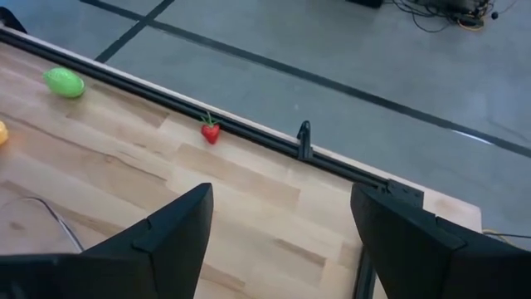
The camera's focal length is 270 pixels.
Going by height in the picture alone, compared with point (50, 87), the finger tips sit lower.
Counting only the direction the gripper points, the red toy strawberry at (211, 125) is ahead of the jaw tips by 0.36 m.
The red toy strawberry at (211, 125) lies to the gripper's left.
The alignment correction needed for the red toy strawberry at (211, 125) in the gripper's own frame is 0.11 m to the left and 0.07 m down.
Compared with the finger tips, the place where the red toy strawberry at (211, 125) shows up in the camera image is higher.
